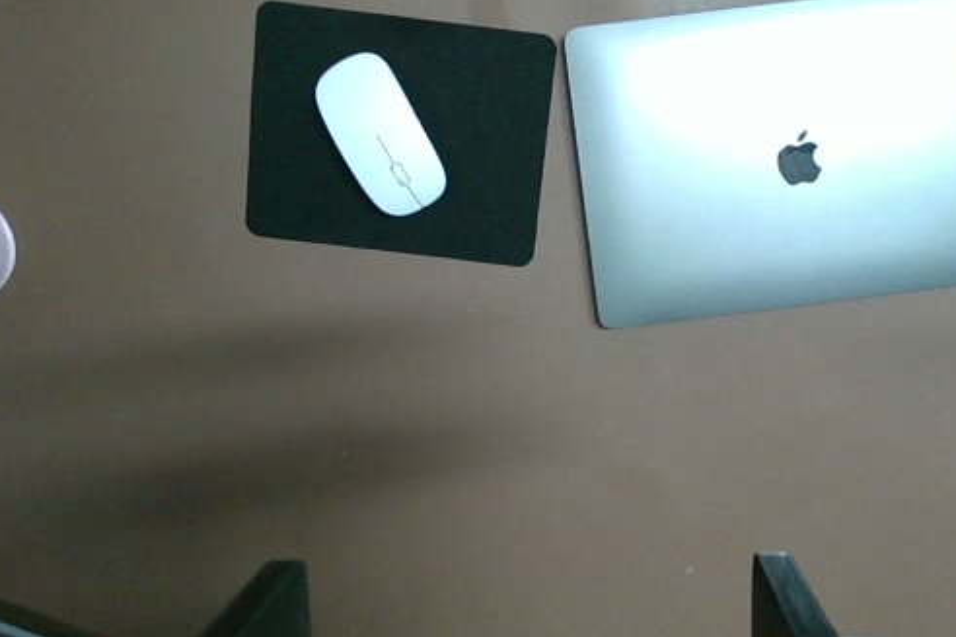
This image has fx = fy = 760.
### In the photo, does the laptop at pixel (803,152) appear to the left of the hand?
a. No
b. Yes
a

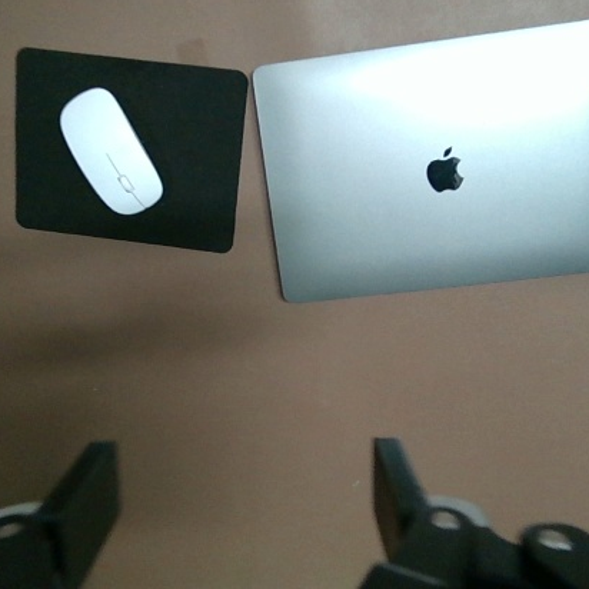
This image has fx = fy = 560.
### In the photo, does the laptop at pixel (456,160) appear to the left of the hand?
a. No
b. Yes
a

